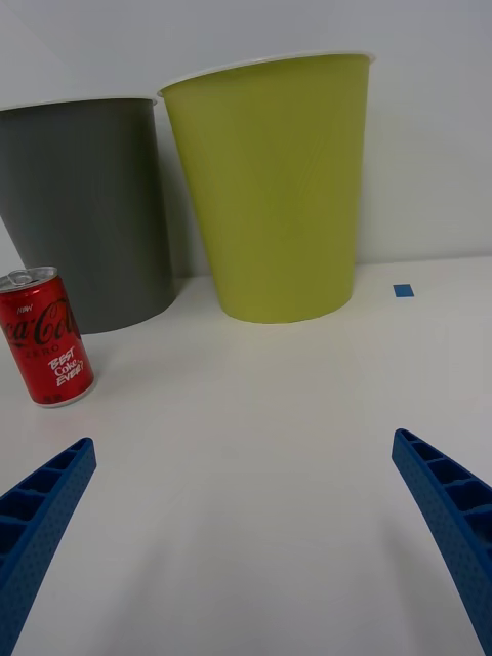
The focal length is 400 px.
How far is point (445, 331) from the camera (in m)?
0.357
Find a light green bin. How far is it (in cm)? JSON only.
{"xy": [278, 186], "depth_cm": 34.7}
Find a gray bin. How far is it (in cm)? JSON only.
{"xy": [92, 206], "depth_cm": 39.2}
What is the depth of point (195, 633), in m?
0.163
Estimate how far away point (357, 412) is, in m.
0.275
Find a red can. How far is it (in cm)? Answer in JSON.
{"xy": [46, 338], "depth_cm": 30.1}
